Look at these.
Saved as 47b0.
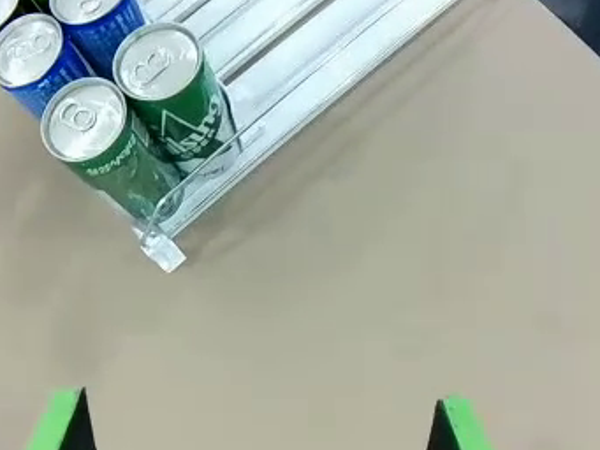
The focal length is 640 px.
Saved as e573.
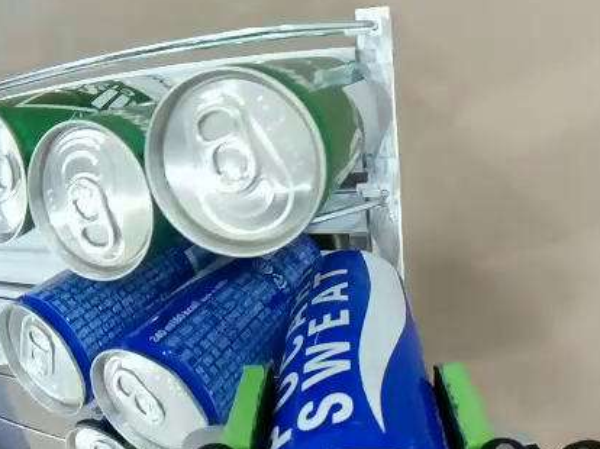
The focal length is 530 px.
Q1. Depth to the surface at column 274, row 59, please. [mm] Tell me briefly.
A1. It's 252 millimeters away.

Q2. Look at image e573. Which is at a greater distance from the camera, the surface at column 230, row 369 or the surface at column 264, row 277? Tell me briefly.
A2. The surface at column 264, row 277, it's more distant.

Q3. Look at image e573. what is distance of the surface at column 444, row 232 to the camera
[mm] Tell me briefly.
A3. Its depth is about 274 millimeters.

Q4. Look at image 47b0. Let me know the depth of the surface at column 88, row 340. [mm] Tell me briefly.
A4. That's 443 millimeters.

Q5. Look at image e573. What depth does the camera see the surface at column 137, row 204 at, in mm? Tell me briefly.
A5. Maybe 151 millimeters.

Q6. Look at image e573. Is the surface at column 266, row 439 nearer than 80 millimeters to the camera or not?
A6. No

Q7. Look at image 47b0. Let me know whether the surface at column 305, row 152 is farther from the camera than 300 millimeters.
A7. Yes

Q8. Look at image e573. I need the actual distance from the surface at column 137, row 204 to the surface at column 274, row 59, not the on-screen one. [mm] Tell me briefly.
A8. The distance is about 131 millimeters.

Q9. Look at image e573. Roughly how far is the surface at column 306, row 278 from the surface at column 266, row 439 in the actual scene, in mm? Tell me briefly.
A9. About 95 millimeters apart.

